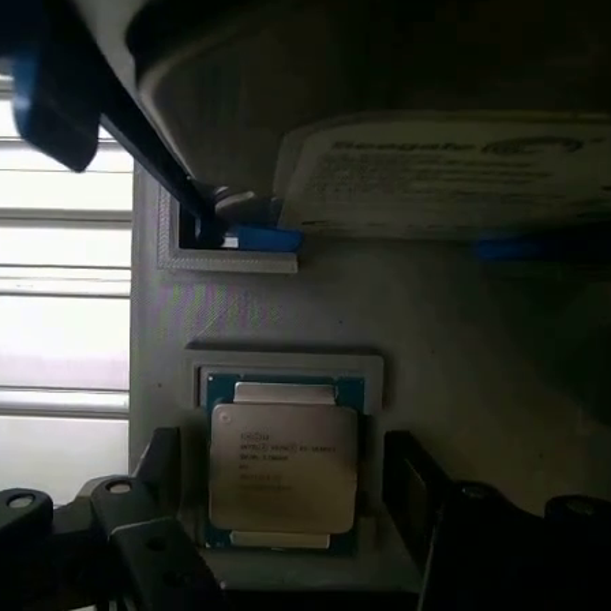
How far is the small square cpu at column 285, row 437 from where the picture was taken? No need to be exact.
around 15 cm
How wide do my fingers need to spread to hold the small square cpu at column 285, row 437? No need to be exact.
around 4 cm
